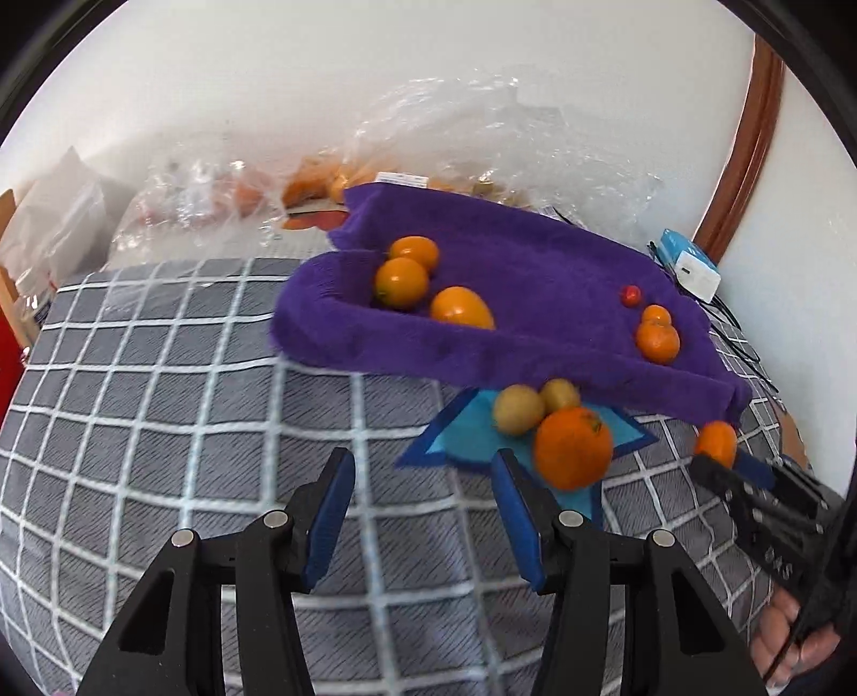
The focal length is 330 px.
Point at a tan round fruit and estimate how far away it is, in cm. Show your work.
Pixel: (519, 407)
Edges: (504, 389), (529, 430)
Size in pixels = √((529 − 504)² + (430 − 389)²) = 48 px
Physical size ≈ 2.4 cm
Distance = focal length × physical size ÷ size in pixels = 330 × 2.4 ÷ 48 = 16.5 cm
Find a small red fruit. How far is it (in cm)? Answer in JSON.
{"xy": [632, 295], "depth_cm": 26.7}
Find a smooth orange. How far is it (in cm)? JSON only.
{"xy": [572, 445], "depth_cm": 13.4}
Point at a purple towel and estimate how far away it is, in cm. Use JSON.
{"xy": [549, 279], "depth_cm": 27.6}
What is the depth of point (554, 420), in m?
0.146
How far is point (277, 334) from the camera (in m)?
0.163
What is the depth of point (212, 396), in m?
0.147
